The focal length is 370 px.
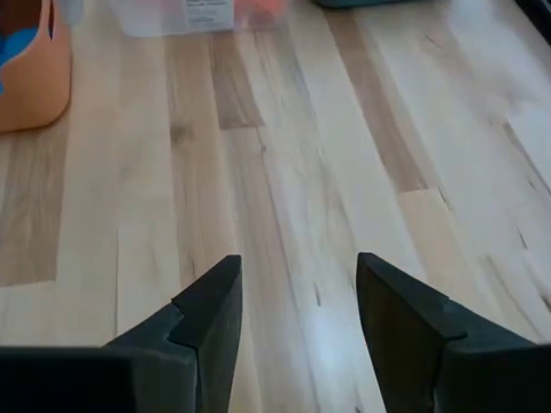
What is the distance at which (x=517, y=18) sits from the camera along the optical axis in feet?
1.399

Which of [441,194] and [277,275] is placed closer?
[277,275]

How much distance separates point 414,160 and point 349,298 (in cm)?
13.9

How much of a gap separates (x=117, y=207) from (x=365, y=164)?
0.672 ft

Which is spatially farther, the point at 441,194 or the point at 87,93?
the point at 87,93

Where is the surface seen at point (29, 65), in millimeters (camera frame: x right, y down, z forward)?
(-177, -101, 258)

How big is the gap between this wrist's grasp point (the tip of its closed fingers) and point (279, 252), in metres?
0.166

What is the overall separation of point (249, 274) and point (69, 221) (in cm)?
14.4

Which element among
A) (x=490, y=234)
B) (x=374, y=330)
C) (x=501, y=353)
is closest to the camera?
(x=501, y=353)

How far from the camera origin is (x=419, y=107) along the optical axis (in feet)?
1.160

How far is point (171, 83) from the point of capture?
35.1 cm

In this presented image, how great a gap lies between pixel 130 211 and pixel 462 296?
0.252m

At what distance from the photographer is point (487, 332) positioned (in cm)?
6.4

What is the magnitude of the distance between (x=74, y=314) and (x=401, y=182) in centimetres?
26.5

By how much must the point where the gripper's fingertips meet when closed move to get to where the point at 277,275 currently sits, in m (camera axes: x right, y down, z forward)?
(-0.005, 0.030, 0.157)

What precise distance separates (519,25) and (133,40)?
1.372 feet

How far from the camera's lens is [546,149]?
1.105 ft

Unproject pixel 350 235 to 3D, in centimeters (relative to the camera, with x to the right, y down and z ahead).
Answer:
(5.6, 2.2, 28.5)

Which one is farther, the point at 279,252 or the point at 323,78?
the point at 323,78

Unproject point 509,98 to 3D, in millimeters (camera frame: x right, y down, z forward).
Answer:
(224, -104, 366)

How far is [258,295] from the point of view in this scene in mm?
259

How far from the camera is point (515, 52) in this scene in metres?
0.399

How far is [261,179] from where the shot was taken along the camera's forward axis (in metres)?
0.305

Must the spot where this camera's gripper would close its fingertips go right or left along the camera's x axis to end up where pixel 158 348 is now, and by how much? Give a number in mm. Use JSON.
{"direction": "left", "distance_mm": 24}

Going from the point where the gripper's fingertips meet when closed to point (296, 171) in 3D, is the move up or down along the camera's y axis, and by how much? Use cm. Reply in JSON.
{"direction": "up", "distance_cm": 4.8}

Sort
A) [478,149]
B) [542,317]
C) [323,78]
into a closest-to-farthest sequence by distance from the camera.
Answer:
[542,317] → [478,149] → [323,78]

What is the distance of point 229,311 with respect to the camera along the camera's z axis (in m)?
0.086
